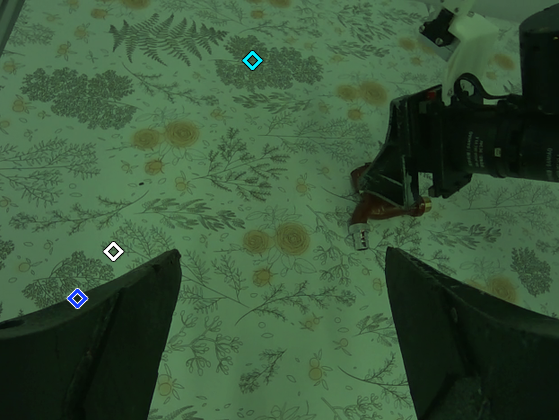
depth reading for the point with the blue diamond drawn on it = 0.10 metres.
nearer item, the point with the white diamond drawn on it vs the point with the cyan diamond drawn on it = The point with the white diamond drawn on it.
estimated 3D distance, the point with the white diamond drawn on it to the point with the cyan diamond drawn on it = 0.32 metres.
